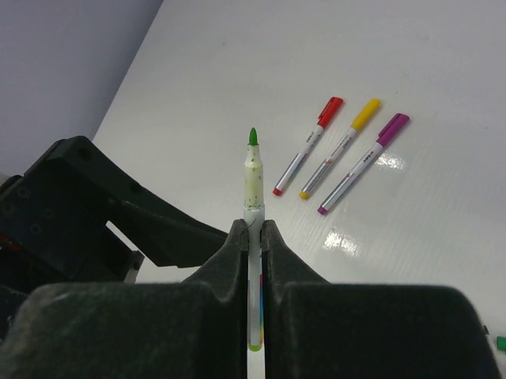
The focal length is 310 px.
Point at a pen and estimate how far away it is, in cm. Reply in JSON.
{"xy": [399, 120], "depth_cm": 33.2}
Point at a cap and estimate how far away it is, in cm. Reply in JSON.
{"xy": [334, 103], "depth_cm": 37.6}
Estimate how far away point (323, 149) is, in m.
0.377
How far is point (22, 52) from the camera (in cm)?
52.7
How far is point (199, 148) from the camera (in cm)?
47.9
